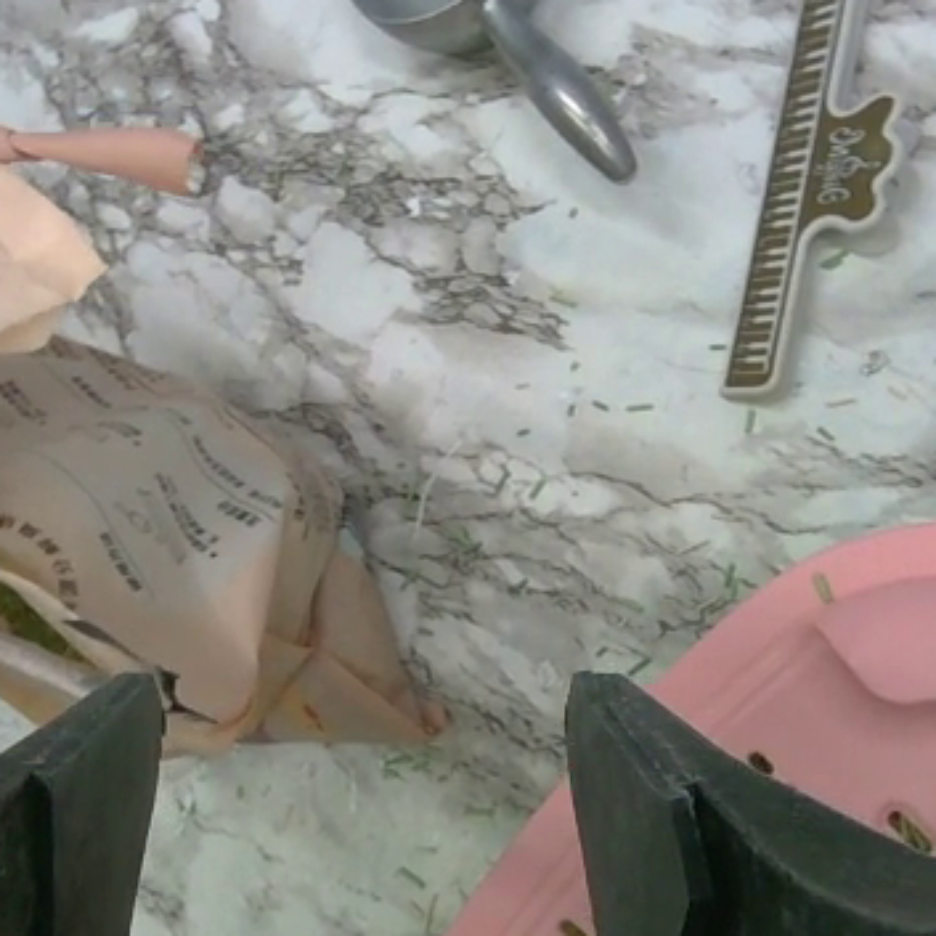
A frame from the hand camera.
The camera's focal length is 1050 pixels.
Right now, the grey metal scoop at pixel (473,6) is 31.1 centimetres from the gripper tips.
